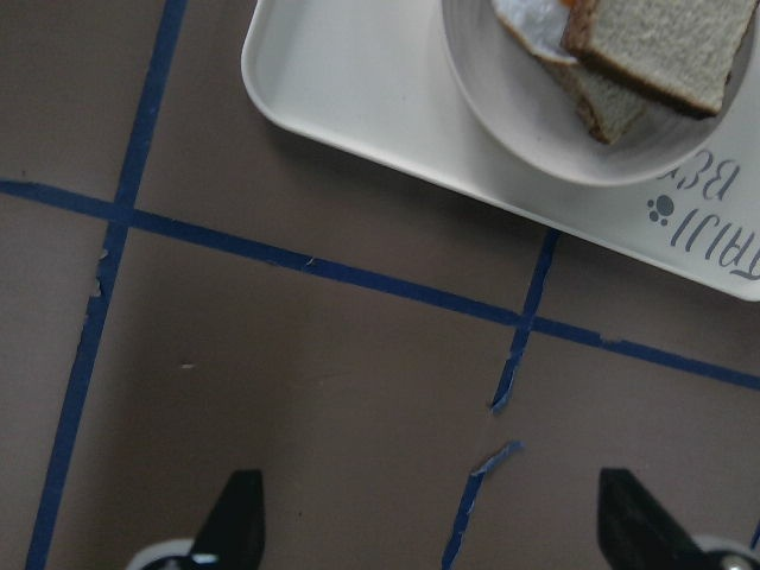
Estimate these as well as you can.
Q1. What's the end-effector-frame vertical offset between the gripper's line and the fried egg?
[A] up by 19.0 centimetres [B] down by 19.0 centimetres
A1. A

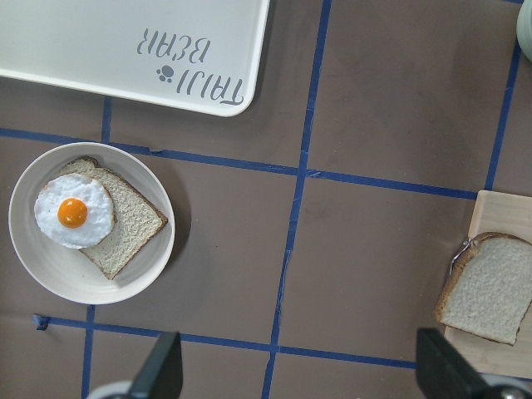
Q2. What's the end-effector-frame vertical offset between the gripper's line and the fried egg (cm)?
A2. up by 0.8 centimetres

